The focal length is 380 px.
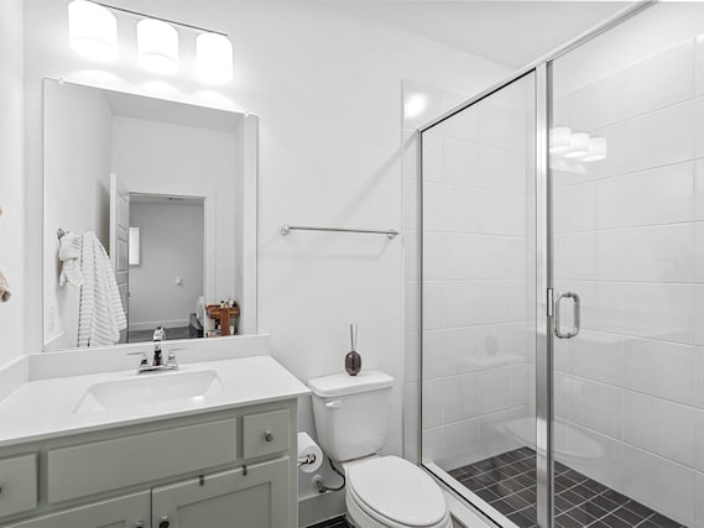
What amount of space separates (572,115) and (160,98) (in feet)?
5.50

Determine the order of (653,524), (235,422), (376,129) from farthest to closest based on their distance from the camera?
(376,129), (653,524), (235,422)

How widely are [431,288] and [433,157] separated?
723 millimetres

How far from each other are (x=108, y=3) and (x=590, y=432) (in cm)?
259

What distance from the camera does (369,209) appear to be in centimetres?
202

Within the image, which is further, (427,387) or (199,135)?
(427,387)

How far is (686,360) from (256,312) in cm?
167

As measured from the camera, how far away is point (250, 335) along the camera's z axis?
169 centimetres

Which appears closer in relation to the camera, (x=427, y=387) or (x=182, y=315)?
(x=182, y=315)

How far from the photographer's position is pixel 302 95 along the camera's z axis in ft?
6.04

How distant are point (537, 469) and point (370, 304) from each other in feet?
3.31

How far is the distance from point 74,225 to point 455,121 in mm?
1818

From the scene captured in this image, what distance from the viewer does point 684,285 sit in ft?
4.38

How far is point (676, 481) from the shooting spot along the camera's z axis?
4.81ft

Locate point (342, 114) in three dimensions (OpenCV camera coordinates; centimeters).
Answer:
(-6, -77, 195)

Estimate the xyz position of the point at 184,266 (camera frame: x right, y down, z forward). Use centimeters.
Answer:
(-74, 1, 164)

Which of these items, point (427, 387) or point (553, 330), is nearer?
point (553, 330)

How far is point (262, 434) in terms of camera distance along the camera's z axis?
3.97 ft

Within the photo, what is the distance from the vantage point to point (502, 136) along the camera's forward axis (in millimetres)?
1813

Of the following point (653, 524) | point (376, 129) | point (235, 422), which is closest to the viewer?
point (235, 422)

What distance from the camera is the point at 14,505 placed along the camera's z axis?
90cm

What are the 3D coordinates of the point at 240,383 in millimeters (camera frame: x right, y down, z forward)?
(-400, 428, 1330)

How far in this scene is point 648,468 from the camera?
1.52 m
